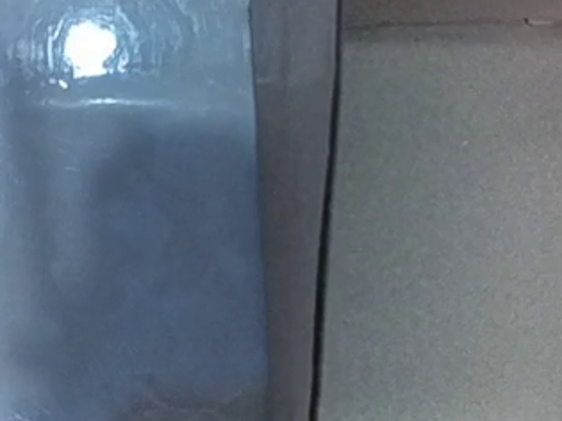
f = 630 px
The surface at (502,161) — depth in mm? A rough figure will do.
132
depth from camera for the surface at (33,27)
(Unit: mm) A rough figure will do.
110
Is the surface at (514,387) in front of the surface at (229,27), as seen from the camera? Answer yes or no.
no
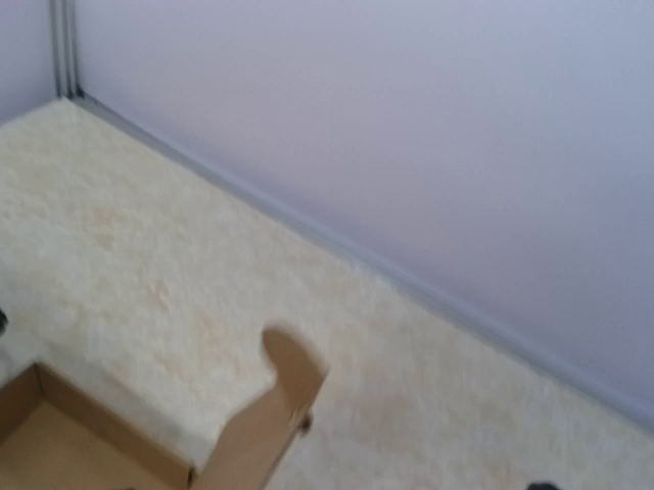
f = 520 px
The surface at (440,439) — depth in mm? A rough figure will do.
541
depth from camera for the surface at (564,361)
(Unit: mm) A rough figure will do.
652
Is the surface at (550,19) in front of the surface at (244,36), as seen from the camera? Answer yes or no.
yes
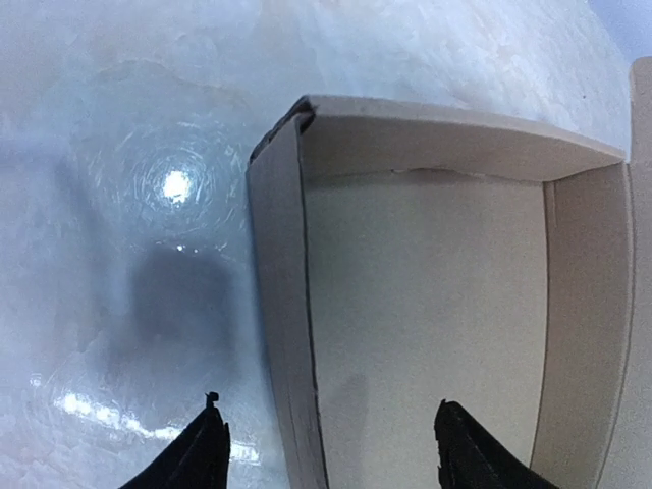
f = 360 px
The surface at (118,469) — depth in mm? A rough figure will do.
109
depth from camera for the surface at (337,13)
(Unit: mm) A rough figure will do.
146
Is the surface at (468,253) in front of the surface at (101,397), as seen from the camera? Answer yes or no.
no
